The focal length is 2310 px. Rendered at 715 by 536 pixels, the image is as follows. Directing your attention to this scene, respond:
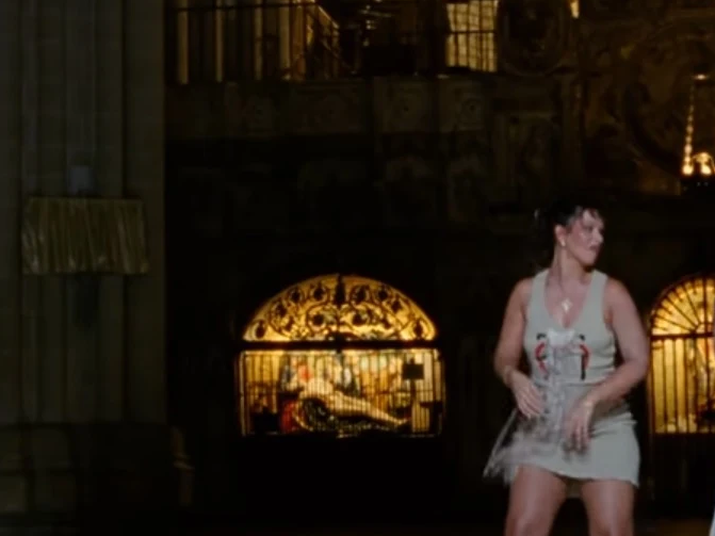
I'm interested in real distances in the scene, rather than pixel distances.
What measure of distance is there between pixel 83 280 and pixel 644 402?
7712mm

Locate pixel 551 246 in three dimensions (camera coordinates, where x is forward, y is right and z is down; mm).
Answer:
(8759, 735, -80)

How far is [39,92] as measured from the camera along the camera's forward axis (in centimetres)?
2153

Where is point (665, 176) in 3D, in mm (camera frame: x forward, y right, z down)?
(27375, 3665, -1091)

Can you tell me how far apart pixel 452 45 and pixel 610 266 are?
15.3 m

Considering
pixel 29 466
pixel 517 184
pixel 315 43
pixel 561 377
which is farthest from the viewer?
pixel 315 43

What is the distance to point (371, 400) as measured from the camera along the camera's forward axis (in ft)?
89.2

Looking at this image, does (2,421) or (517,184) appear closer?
(2,421)

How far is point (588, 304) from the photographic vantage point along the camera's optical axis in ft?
28.4

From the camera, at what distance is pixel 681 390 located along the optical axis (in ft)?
88.9

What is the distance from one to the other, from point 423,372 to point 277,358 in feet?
5.71

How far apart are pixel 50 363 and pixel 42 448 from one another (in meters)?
1.04

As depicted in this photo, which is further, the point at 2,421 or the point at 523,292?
the point at 2,421

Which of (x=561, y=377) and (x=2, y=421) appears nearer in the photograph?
(x=561, y=377)

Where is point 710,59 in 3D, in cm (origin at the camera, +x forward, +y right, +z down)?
(2748, 422, -251)

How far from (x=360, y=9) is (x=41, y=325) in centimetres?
1474

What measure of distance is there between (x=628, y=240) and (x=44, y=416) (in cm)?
841

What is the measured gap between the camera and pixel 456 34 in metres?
27.7

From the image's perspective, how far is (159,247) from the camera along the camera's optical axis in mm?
22792

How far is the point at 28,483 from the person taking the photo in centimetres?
2047

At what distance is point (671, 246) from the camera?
88.0ft

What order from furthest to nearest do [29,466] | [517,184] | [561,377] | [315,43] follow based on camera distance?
[315,43], [517,184], [29,466], [561,377]

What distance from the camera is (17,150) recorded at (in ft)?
69.7
